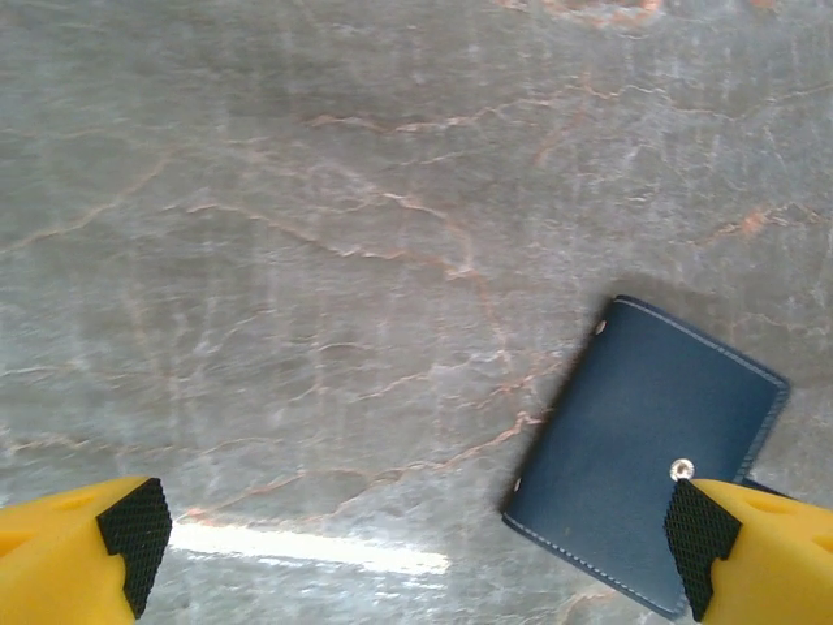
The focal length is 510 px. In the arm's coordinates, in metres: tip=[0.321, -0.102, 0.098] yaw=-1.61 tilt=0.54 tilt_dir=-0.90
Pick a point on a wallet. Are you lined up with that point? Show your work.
Wallet: at (660, 404)
Going straight down, the gripper lands at: (312, 390)
Gap right in the picture ~ 0.131 m
Gap up in the picture ~ -0.015 m
Picture right, in the arm's axes = (cos(yaw), sin(yaw)) = (cos(-1.61), sin(-1.61)) = (-0.039, -0.999)
Picture up, in the arm's axes = (-sin(yaw), cos(yaw)) = (0.999, -0.039)
Move = gap right * picture right + gap up * picture up = 0.131 * (-0.039, -0.999) + (-0.015) * (0.999, -0.039) = (-0.020, -0.130) m
Goal = tip + move = (0.321, -0.102) + (-0.020, -0.130) = (0.301, -0.232) m
Distance to move = sqrt((-0.020)**2 + (-0.130)**2) = 0.132 m
Lined up (within 0.02 m)? 0.132 >= 0.02, so no
